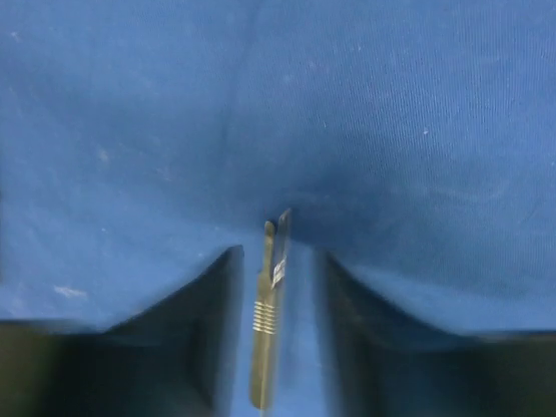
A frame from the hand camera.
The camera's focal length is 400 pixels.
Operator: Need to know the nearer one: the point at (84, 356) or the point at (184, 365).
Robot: The point at (84, 356)
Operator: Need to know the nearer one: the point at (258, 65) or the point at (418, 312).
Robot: The point at (258, 65)
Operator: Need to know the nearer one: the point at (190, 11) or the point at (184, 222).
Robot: The point at (190, 11)
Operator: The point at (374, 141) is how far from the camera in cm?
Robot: 13.2 cm
